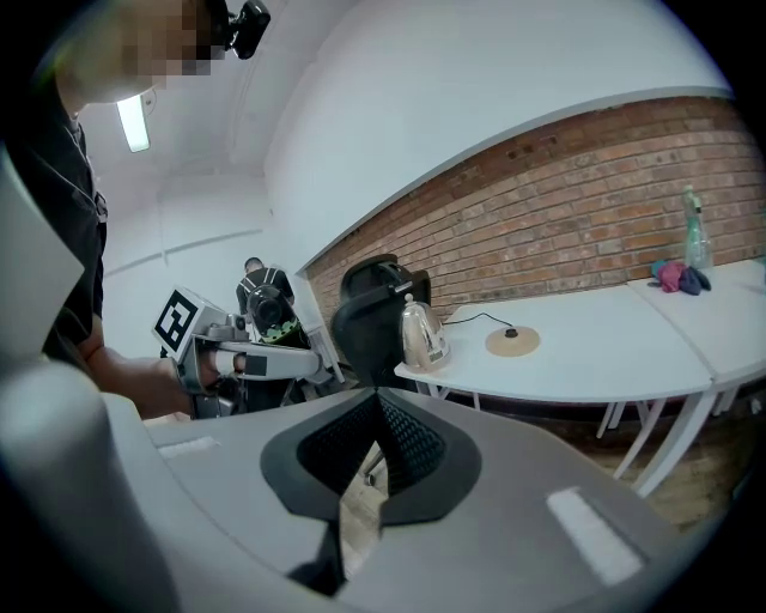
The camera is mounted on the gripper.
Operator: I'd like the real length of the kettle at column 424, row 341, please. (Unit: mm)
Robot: 198
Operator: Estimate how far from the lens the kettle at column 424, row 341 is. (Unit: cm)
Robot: 49.2
